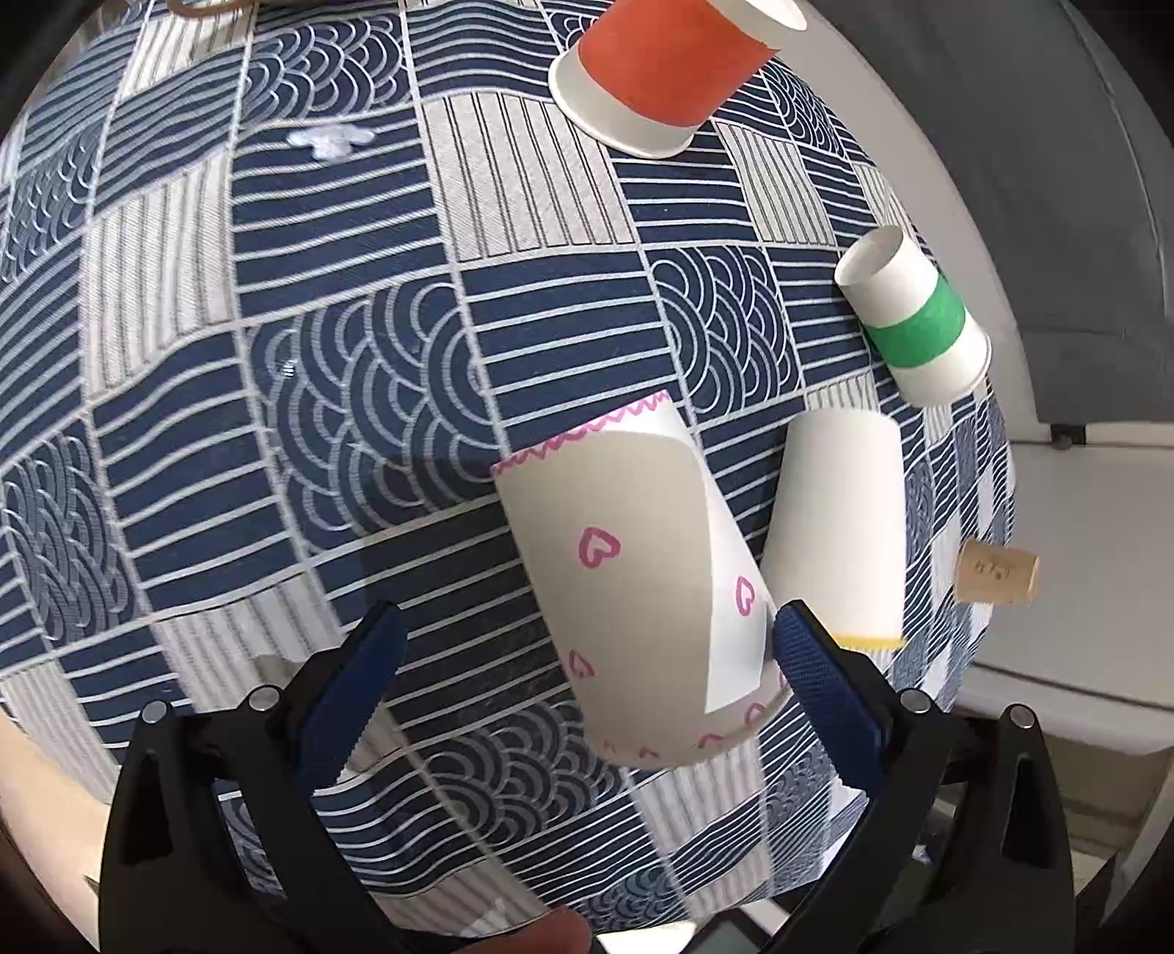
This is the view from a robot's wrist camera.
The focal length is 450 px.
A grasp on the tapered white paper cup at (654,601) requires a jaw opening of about 5.6 centimetres.
